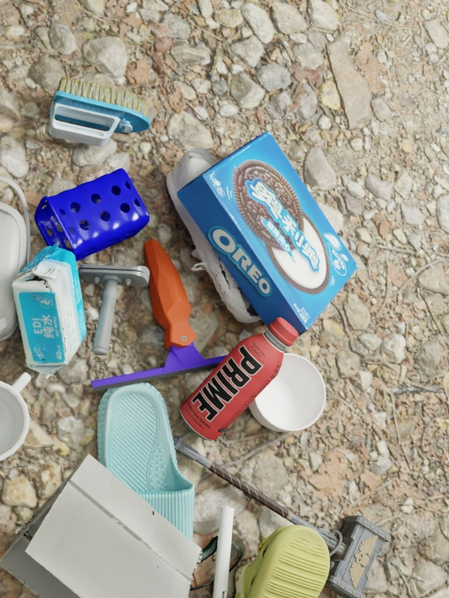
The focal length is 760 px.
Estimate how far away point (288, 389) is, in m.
0.993
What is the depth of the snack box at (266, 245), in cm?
101.8
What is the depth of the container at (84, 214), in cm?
97.4
